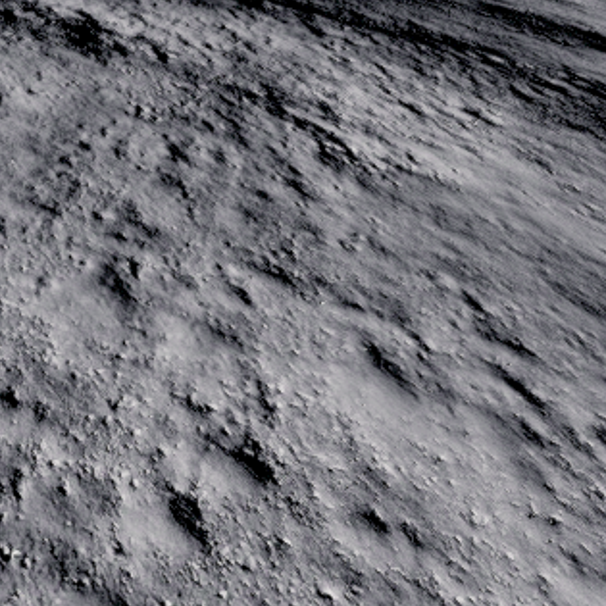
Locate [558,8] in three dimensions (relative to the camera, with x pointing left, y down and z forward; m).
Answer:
(-22.00, -25.90, 54.82)

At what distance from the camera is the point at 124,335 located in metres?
8.11

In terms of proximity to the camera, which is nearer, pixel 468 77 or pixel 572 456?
pixel 572 456

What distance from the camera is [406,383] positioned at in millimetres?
9311

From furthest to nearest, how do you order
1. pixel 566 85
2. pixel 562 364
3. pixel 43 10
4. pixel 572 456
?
pixel 566 85 → pixel 43 10 → pixel 562 364 → pixel 572 456

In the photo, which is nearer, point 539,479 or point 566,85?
point 539,479

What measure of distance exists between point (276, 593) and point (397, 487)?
6.95ft

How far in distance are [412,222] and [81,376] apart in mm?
9124

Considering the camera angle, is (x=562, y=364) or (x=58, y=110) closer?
(x=562, y=364)

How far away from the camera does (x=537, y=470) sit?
8732mm

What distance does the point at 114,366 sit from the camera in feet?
24.9

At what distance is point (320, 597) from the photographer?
617 centimetres

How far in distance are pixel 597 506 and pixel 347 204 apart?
25.0ft

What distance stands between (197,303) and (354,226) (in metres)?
5.08

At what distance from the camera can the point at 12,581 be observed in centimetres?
519

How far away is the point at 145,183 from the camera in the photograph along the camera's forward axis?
1209cm

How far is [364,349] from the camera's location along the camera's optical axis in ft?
31.7

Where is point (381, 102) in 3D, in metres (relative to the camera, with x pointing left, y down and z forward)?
(-2.85, -7.47, 22.69)

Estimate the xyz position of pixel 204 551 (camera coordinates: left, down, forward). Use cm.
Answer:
(96, 227, 609)

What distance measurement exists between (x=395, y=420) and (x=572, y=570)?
2.30 meters

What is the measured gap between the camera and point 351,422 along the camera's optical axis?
325 inches

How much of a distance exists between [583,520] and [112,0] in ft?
100

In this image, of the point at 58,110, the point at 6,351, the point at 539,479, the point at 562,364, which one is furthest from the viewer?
the point at 58,110
